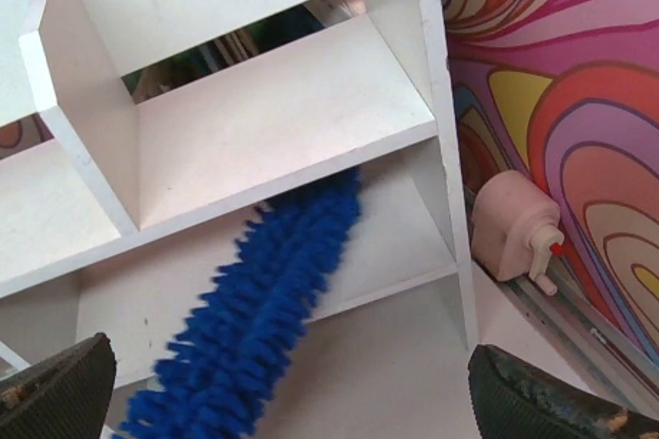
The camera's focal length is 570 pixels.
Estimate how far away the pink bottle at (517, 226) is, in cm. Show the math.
True span ≈ 9.5 cm
Endpoints: (510, 279), (525, 176)
Span in pixels = √((525 - 510)² + (279 - 176)²) = 104 px
Depth = focal length × true span / span in pixels = 570 × 9.5 / 104 = 52.1 cm
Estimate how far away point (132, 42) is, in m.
0.39
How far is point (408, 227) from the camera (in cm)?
44.3
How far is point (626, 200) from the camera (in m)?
0.41
